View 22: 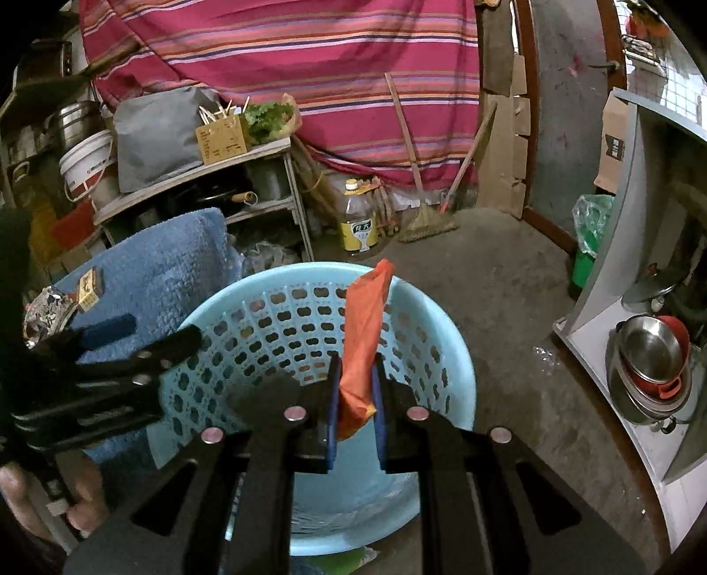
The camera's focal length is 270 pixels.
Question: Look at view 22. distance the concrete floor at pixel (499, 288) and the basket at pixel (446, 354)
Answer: 894 mm

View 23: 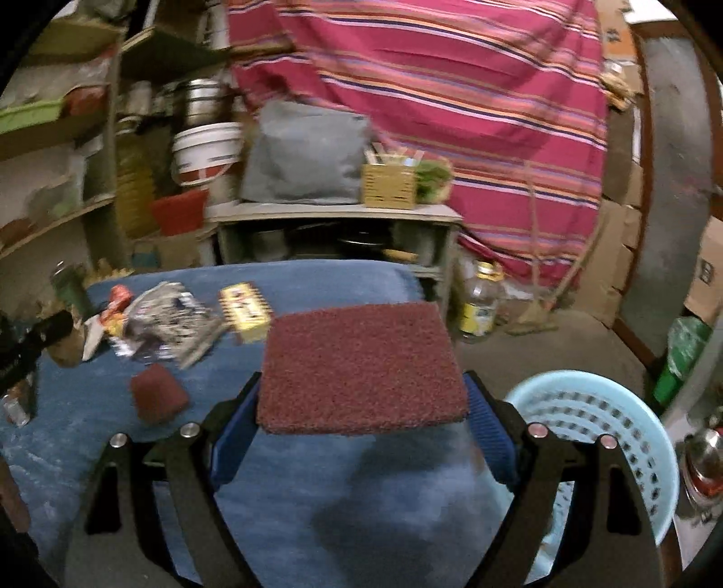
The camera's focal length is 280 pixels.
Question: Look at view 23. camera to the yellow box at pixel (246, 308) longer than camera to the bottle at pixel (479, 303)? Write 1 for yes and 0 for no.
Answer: 0

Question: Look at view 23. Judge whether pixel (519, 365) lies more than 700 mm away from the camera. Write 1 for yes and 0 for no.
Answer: 1

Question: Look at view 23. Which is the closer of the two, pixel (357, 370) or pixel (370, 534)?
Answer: Pixel (357, 370)

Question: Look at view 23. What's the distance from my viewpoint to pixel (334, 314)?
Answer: 131 mm

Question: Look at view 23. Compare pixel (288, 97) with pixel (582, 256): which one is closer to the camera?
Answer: Pixel (288, 97)

